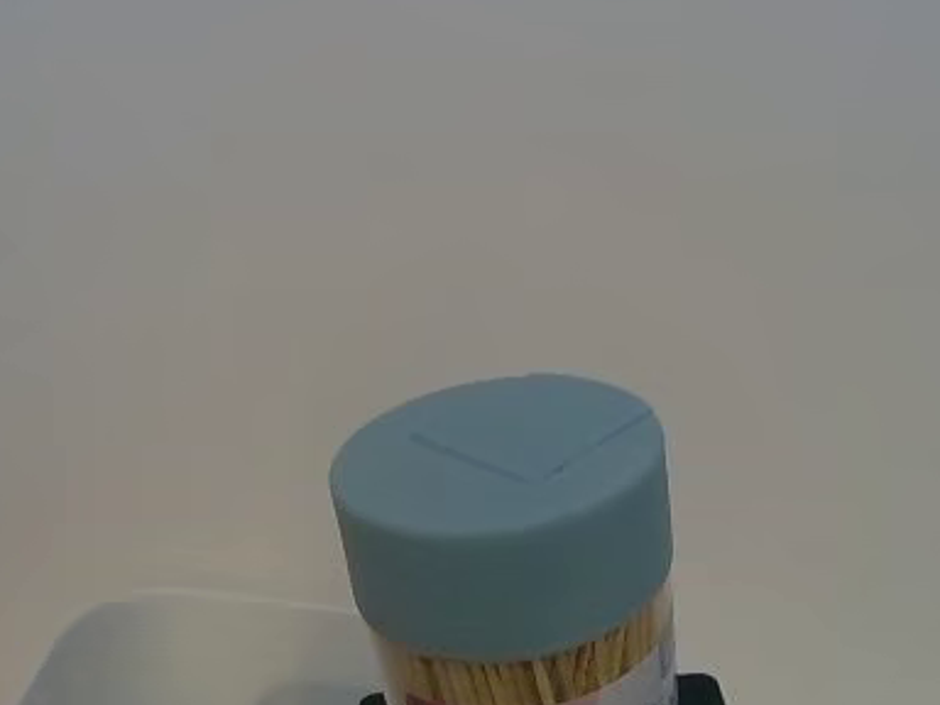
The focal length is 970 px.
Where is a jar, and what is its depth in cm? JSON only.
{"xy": [505, 503], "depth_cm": 11.5}
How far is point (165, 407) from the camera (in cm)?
32.1
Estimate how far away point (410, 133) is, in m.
0.287
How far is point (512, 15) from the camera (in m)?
0.274
